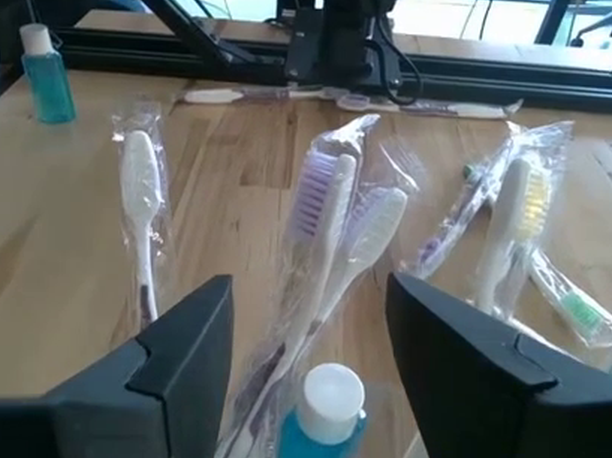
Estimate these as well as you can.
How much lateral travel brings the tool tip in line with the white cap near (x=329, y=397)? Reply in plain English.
The lateral shift required before the jaws line up with the white cap near (x=329, y=397) is 0.010 m to the right.

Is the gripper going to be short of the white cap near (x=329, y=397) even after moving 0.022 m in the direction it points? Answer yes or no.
Yes

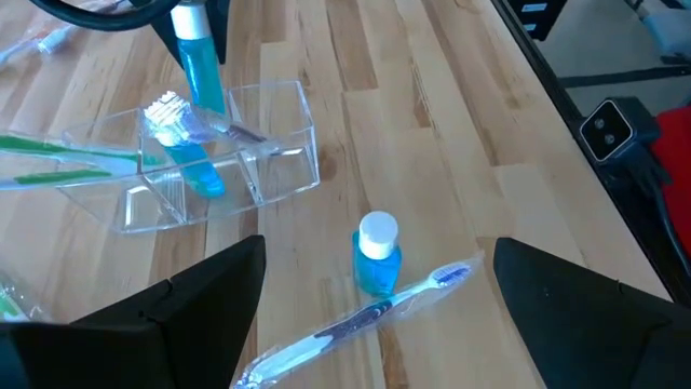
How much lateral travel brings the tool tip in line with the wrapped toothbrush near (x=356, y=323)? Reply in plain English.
The lateral shift required before the jaws line up with the wrapped toothbrush near (x=356, y=323) is 0.004 m to the left.

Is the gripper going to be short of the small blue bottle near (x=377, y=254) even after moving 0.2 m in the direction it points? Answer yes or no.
No

